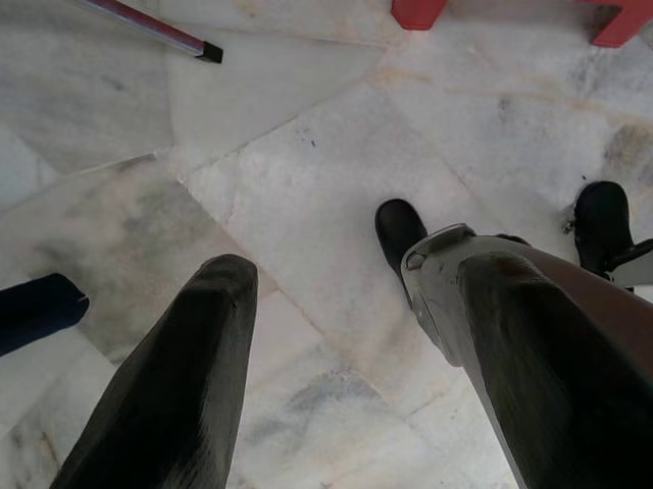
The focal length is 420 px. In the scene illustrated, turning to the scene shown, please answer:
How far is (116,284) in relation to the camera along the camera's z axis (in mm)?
680

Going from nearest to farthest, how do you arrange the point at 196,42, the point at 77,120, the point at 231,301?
1. the point at 231,301
2. the point at 196,42
3. the point at 77,120

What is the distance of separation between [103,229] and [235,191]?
0.749ft

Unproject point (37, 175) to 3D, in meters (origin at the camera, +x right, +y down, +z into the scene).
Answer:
(-0.476, -0.116, 0.669)

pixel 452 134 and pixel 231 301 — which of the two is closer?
pixel 231 301

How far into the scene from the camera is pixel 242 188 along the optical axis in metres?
0.65

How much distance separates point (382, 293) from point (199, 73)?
17.22 inches

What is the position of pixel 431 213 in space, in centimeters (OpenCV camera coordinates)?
(15.2, -5.1, 63.5)

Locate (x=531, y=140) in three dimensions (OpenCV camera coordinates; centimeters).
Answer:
(29.7, -16.0, 61.7)

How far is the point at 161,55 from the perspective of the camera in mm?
627

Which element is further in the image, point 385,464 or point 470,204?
point 385,464

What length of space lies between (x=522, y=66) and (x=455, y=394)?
1.677 ft

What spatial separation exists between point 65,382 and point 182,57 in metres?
0.57

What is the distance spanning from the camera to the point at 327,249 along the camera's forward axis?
2.124 feet

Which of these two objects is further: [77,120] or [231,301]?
[77,120]

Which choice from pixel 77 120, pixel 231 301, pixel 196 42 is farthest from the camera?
pixel 77 120

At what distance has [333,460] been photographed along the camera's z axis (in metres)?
0.70

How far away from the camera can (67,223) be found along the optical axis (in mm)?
674

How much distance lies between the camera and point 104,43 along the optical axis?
0.63 metres

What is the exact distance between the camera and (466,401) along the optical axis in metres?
0.67

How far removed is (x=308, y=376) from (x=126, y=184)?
1.389 ft

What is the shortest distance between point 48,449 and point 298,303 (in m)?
0.53

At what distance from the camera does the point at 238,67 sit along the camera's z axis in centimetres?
62.2
